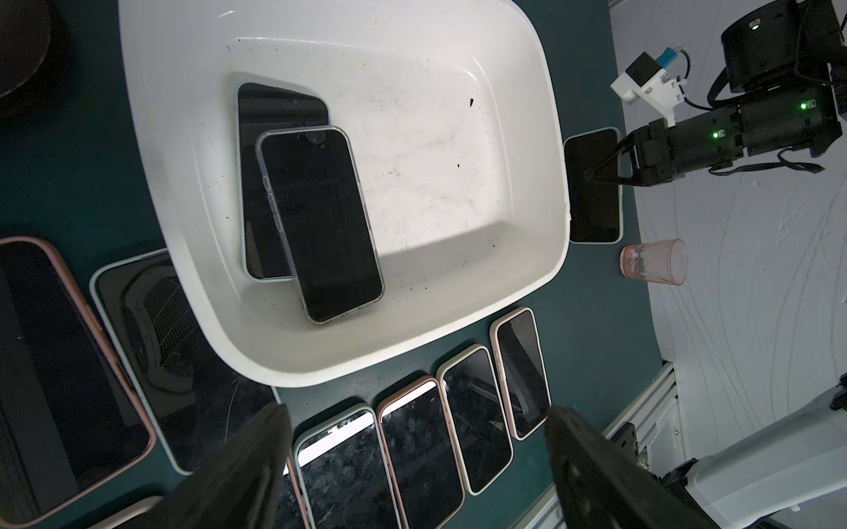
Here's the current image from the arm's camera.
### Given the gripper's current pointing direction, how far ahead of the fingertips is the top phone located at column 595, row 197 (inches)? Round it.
13 in

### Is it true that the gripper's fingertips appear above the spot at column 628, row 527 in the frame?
Yes

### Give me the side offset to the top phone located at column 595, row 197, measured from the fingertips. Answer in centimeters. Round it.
Right 24 cm

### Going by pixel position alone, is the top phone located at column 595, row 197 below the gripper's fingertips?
No

